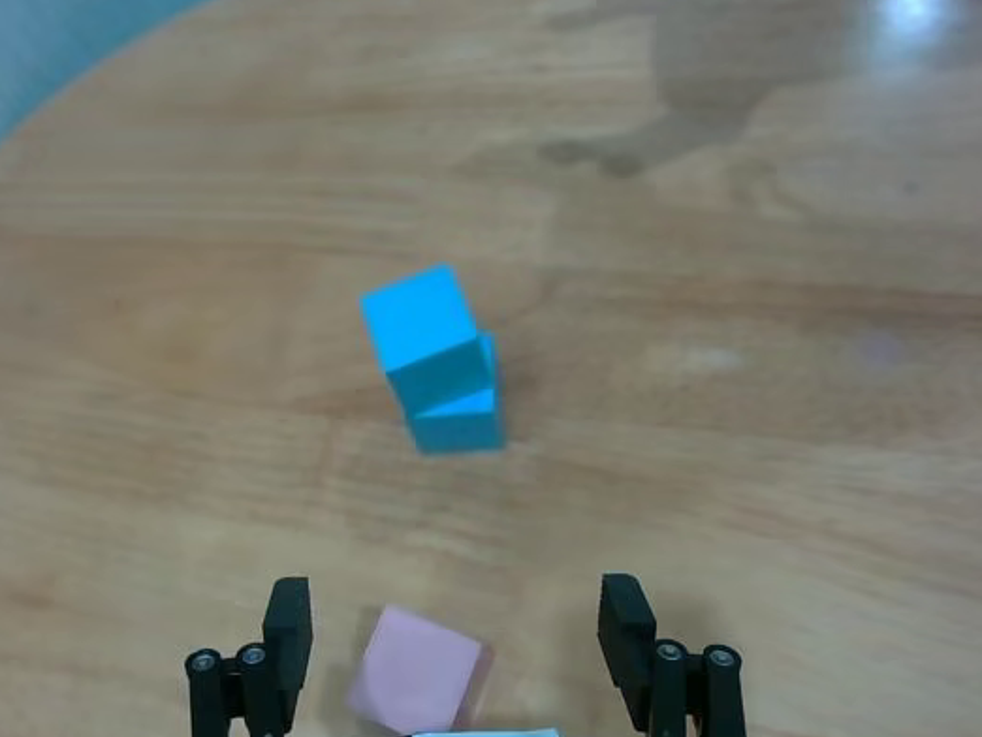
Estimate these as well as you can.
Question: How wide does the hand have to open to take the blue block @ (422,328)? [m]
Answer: Around 0.030 m.

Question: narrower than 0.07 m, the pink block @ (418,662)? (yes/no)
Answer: Yes.

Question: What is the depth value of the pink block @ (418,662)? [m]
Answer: Around 0.205 m.

